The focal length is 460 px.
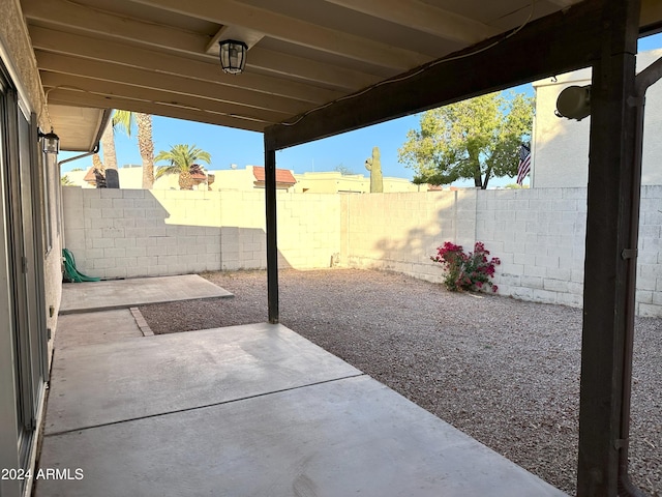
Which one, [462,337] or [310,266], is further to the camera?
[310,266]

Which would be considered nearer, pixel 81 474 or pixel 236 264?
pixel 81 474

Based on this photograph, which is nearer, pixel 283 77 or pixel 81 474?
pixel 81 474

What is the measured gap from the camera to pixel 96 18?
283 cm

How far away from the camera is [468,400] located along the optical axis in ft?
12.1

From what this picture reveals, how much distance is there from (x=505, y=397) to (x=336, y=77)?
2899 mm

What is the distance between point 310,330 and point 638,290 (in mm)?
4531

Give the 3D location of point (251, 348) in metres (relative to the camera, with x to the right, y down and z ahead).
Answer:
(-0.81, 1.02, 4.76)

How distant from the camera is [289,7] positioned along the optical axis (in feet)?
8.77

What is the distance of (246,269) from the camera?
447 inches

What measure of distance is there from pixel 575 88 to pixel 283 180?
27758 mm

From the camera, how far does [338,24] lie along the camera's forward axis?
114 inches

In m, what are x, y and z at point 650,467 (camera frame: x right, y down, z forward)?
(1.88, 1.29, 2.74)

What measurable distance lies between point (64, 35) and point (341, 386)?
3.26 metres

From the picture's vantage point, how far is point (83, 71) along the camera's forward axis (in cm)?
374

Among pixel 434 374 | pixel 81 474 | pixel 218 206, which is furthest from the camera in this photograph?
pixel 218 206

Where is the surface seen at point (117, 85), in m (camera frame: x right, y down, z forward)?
(-1.90, -1.45, 4.12)

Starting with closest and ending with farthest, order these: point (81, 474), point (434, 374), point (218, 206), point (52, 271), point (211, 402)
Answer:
point (81, 474) → point (211, 402) → point (434, 374) → point (52, 271) → point (218, 206)

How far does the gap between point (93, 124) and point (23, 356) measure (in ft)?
17.8

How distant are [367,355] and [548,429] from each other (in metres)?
1.99

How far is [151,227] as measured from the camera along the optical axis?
10234 mm

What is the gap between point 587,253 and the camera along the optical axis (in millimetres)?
2160

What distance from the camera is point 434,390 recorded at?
3885mm
